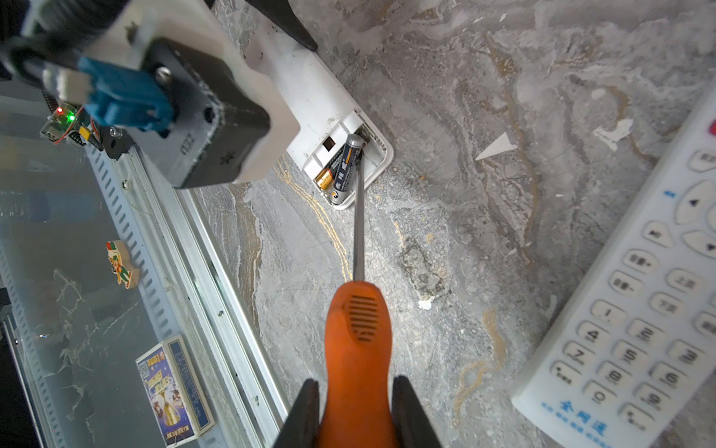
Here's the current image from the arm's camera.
What's the camera depth reading for pixel column 515, row 382? Answer in cm. Digits only.
16
Find the depth of pixel column 64, row 11. Answer in cm. Digits only.
7
distance camera pixel column 355, row 143
Answer in cm. Digits only.
18
Find the real distance, not the image one, between pixel column 623, row 279 and pixel column 515, row 382. Answer in cm. Digits only.
8
distance camera pixel column 316, row 179
Answer in cm. Digits only.
19
Pixel column 519, row 184: more than 7 cm from the lens or not? Answer yes or no.
yes
